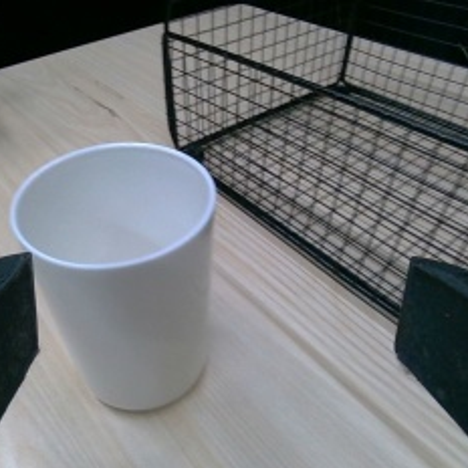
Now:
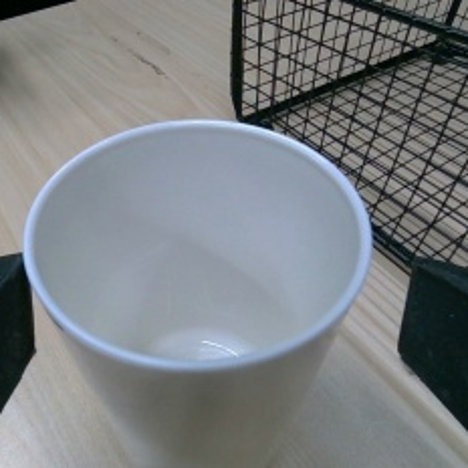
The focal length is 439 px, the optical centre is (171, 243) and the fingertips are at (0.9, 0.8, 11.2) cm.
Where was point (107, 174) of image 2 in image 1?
[64, 183]
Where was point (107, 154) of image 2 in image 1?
[62, 167]
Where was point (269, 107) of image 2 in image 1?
[199, 139]
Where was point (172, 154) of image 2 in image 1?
[107, 165]
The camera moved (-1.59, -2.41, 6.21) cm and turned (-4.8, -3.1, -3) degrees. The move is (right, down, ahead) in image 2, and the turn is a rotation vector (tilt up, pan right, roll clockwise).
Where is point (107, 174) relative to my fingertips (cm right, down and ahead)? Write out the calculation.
Same point in image 1: (64, 183)
Lens distortion: small
Without the rotation = (64, 183) rotated by (4.8, 3.1, 3) degrees = (92, 141)
Parallax in y = 141 - 174 = -33 px
Pixels from centre = 141 - 243 = -102 px
Depth = (focal length * move down - pixels from centre * move ahead) / parallax = (439 * (-2.41) - (-102) * 6.21) / (-33) = (-1057.99 - (-633.42)) / (-33) = -424.57 / (-33) = 12.9 cm
Right of the camera = (x - centre x) * depth / focal length = (107 - 171) * 12.9 / 439 = -1.9 cm
Down from the camera = (y - centre y) * depth / focal length = (174 - 243) * 12.9 / 439 = -2.0 cm
From the fingertips = (right, down, depth) - fingertips = (-1.9, -2.0, 12.9) - (0.9, 0.8, 11.2) = (-2.8, -2.8, 1.7) cm
Between the fingers? no
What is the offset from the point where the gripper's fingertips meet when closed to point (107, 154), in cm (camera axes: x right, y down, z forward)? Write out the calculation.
Same point in image 1: (62, 167)
Lens distortion: small
Without the rotation = (62, 167) rotated by (4.8, 3.1, 3) degrees = (90, 125)
Parallax in y = 125 - 154 = -29 px
Pixels from centre = 125 - 243 = -118 px
Depth = (focal length * move down - pixels from centre * move ahead) / parallax = (439 * (-2.41) - (-118) * 6.21) / (-29) = (-1057.99 - (-732.78)) / (-29) = -325.21 / (-29) = 11.2 cm
Right of the camera = (x - centre x) * depth / focal length = (107 - 171) * 11.2 / 439 = -1.6 cm
Down from the camera = (y - centre y) * depth / focal length = (154 - 243) * 11.2 / 439 = -2.3 cm
From the fingertips = (right, down, depth) - fingertips = (-1.6, -2.3, 11.2) - (0.9, 0.8, 11.2) = (-2.5, -3.1, 0.0) cm
Between the fingers? no
